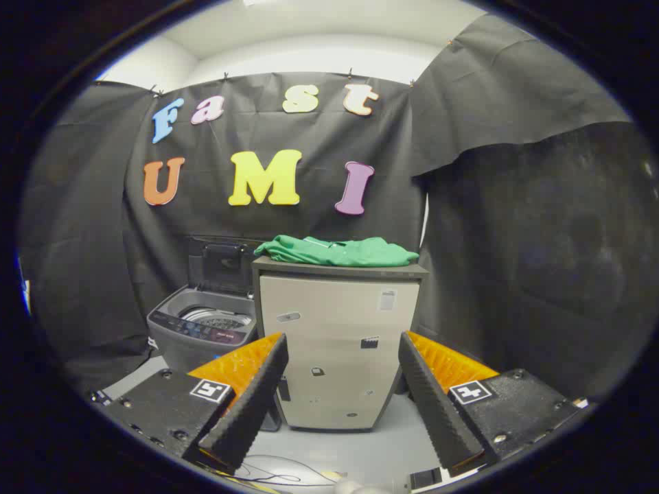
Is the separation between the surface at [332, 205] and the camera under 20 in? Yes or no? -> no
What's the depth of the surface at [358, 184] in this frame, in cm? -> 103.7 cm
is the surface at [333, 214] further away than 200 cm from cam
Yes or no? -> no
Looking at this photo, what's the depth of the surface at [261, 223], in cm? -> 105.8 cm
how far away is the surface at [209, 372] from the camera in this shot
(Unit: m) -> 0.083 m
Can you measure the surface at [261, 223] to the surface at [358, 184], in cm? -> 52.3 cm
